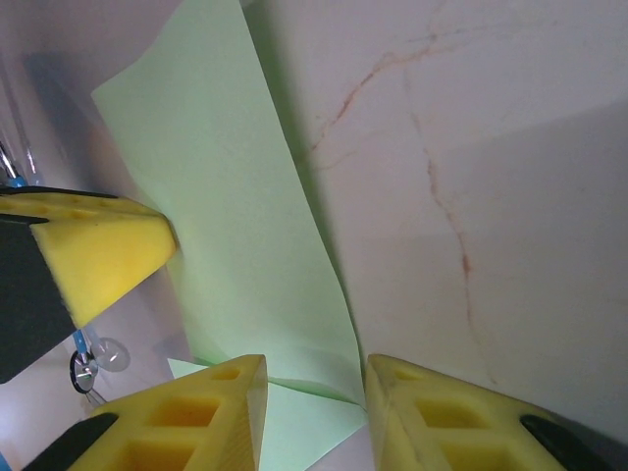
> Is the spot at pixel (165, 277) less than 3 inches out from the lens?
Nope
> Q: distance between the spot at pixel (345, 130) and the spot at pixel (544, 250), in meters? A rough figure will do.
The distance is about 0.04 meters.
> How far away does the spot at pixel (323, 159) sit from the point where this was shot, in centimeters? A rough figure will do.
I'd estimate 8 centimeters.
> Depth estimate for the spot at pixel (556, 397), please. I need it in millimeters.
Depth: 62 millimeters.
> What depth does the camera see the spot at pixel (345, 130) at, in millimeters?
The camera is 70 millimeters from the spot at pixel (345, 130).
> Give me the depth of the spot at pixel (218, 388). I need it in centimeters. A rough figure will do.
7 centimeters from the camera.
